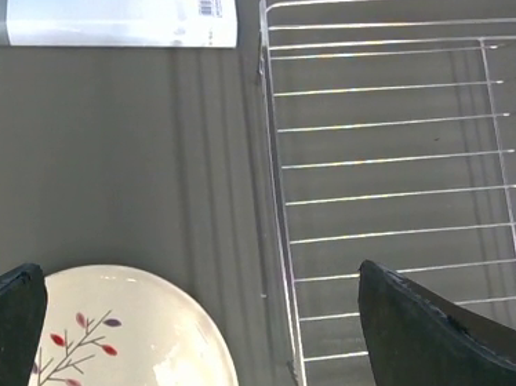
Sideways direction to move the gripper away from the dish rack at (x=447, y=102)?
Left.
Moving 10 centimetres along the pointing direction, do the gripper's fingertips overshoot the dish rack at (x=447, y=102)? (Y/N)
N.
